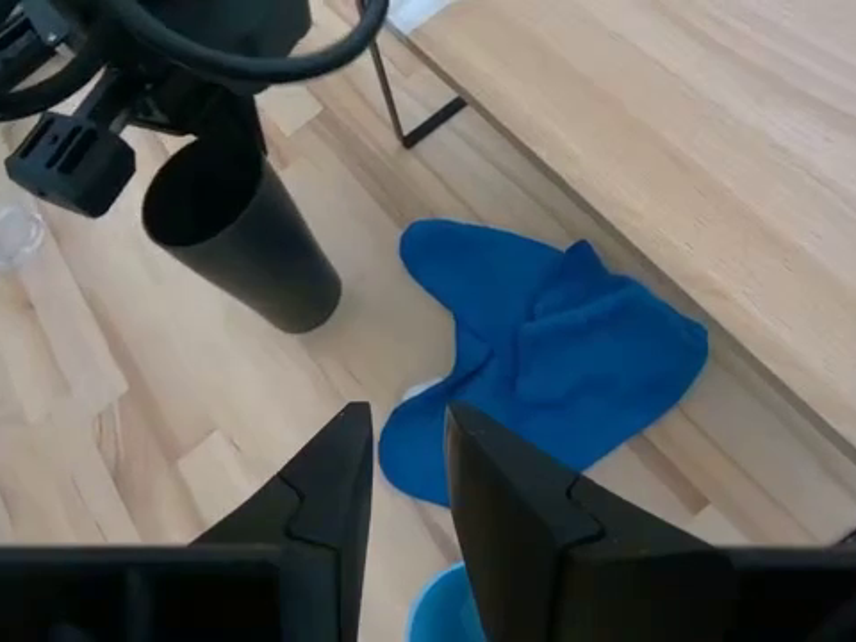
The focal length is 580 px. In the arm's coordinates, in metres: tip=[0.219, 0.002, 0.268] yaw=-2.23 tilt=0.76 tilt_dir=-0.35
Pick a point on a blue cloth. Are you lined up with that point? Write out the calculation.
Blue cloth: at (544, 357)
Going straight down, the gripper lands at: (504, 505)
Offset right in the picture ≈ 0.033 m
Offset up in the picture ≈ 0.089 m
Picture right, in the arm's axes = (cos(yaw), sin(yaw)) = (cos(-2.23), sin(-2.23)) = (-0.612, -0.790)
Picture up, in the arm's axes = (-sin(yaw), cos(yaw)) = (0.790, -0.612)
Move = offset right × picture right + offset up × picture up = 0.033 × (-0.612, -0.790) + 0.089 × (0.790, -0.612) = (0.050, -0.081) m
New position = tip + move = (0.219, 0.002) + (0.050, -0.081) = (0.269, -0.079) m
Distance to move = √(0.050² + (-0.081)²) = 0.095 m
Lined up (within 0.02 m)? 0.095 ≥ 0.02, so no
